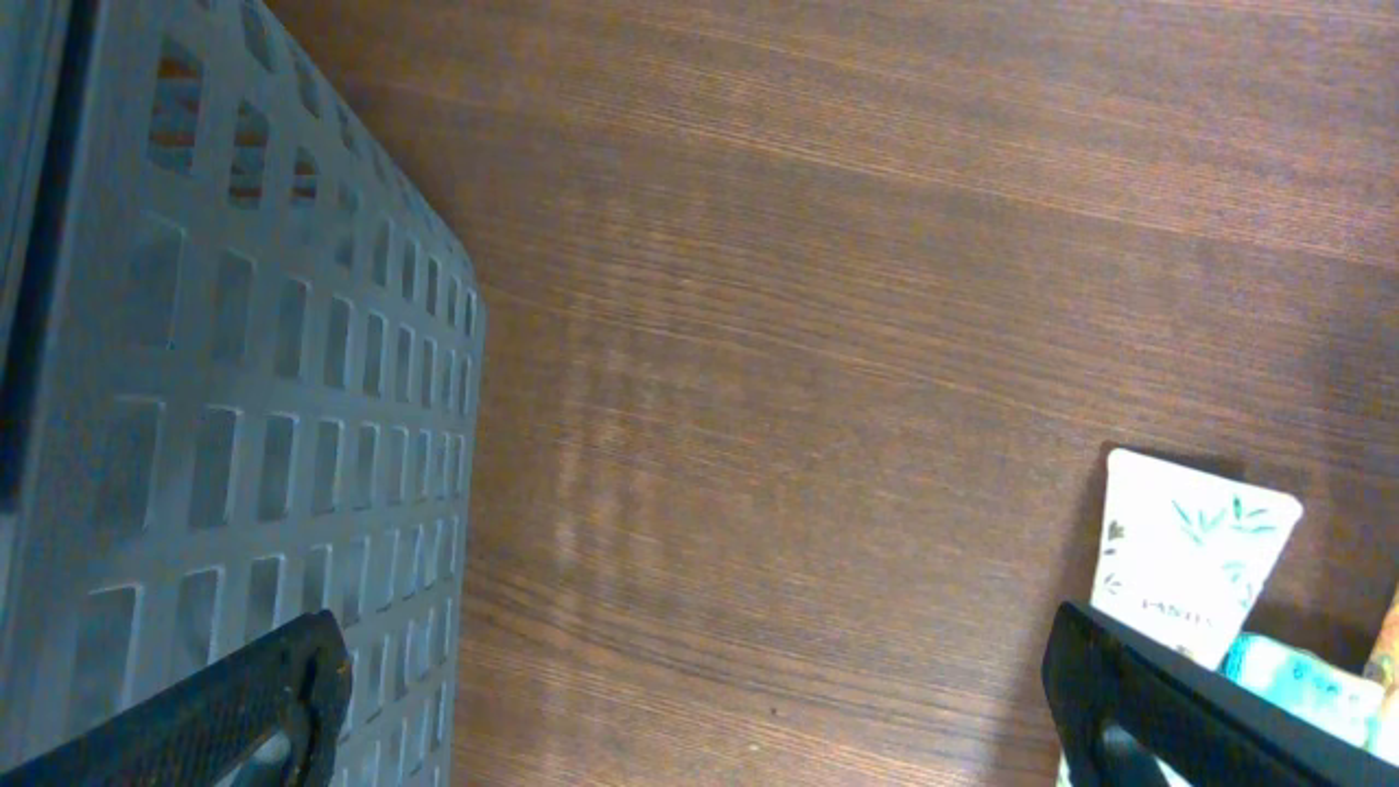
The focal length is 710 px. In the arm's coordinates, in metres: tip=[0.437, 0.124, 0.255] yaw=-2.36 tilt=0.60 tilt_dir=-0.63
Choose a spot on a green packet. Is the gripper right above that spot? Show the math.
Green packet: pixel (1314, 689)
Spot straight below the gripper: (756, 535)
Error right in the picture ≈ 0.239 m
Error up in the picture ≈ -0.061 m
Picture right, in the arm's axes = (cos(yaw), sin(yaw)) = (cos(-2.36), sin(-2.36)) = (-0.710, -0.704)
Picture up, in the arm's axes = (-sin(yaw), cos(yaw)) = (0.704, -0.710)
Move = error right * picture right + error up * picture up = 0.239 * (-0.710, -0.704) + (-0.061) * (0.704, -0.710) = (-0.213, -0.125) m
Goal = tip + move = (0.437, 0.124) + (-0.213, -0.125) = (0.224, -0.001) m
Length of the move = sqrt((-0.213)^2 + (-0.125)^2) = 0.247 m
Lined up (within 0.02 m)? 0.247 >= 0.02, so no
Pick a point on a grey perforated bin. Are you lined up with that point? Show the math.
Grey perforated bin: pixel (234, 499)
Spot straight below the gripper: (756, 535)
Error right in the picture ≈ -0.115 m
Error up in the picture ≈ 0.018 m
Picture right, in the arm's axes = (cos(yaw), sin(yaw)) = (cos(-2.36), sin(-2.36)) = (-0.710, -0.704)
Picture up, in the arm's axes = (-sin(yaw), cos(yaw)) = (0.704, -0.710)
Move = error right * picture right + error up * picture up = -0.115 * (-0.710, -0.704) + 0.018 * (0.704, -0.710) = (0.094, 0.068) m
Goal = tip + move = (0.437, 0.124) + (0.094, 0.068) = (0.531, 0.192) m
Length of the move = sqrt(0.094^2 + 0.068^2) = 0.116 m
Lined up (within 0.02 m)? 0.116 >= 0.02, so no
